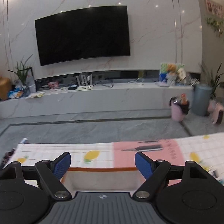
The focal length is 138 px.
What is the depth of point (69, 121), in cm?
160.4
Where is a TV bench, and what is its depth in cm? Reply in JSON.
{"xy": [93, 98], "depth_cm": 165.3}
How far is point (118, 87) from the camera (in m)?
1.616
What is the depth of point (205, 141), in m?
0.513
